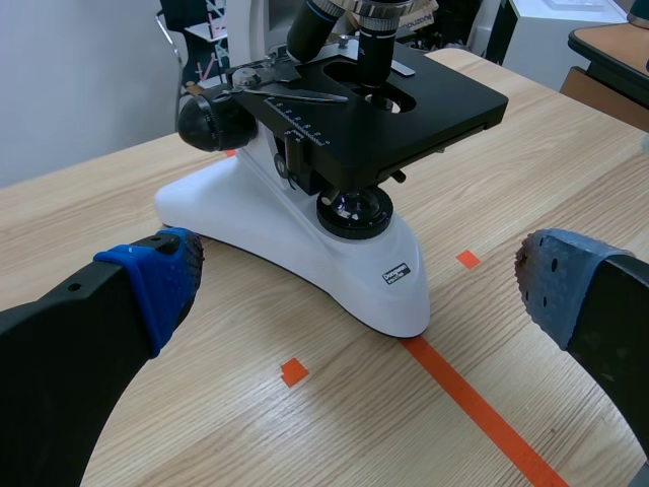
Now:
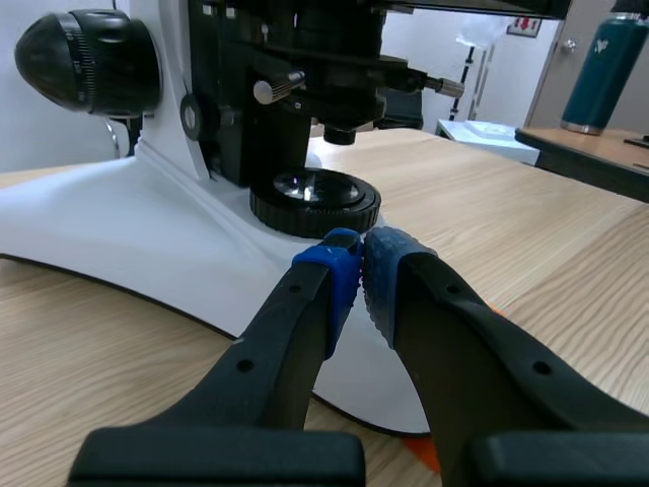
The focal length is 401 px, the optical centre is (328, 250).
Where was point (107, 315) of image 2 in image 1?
[237, 264]
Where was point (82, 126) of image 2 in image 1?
[145, 36]
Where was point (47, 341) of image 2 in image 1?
[211, 281]
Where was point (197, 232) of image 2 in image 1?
[287, 227]
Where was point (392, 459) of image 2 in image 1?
[392, 347]
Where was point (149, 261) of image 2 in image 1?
[260, 240]
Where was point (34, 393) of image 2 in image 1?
[215, 310]
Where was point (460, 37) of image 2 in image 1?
out of view
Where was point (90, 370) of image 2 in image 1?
[237, 299]
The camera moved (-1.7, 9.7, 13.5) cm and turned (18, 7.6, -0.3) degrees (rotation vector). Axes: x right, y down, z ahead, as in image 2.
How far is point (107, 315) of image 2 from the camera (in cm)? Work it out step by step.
Match in image 1: (237, 264)
Lens distortion: small
Without the rotation = (237, 264) rotated by (-18, -7.6, 0.3) degrees = (170, 399)
Parallax in y = 399 − 315 = 84 px
Pixels from centre = 399 − 250 = 149 px
Depth = (focal length × move down − pixels from centre × move ahead) ÷ parallax = (401 × 9.7 − 149 × 13.5) ÷ 84 = (3889.7 − 2011.5) ÷ 84 = 1878.2 ÷ 84 = 22.4 cm
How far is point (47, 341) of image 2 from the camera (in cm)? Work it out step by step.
Match in image 1: (211, 281)
Lens distortion: small
Without the rotation = (211, 281) rotated by (-18, -7.6, 0.3) degrees = (137, 420)
Parallax in x = 137 − 47 = 90 px
Pixels from centre = 137 − 328 = -191 px
Depth = (focal length × move right − pixels from centre × move ahead) ÷ parallax = (401 × (-1.7) − (-191) × 13.5) ÷ 90 = (-681.7 − (-2578.5)) ÷ 90 = 1896.8 ÷ 90 = 21.1 cm
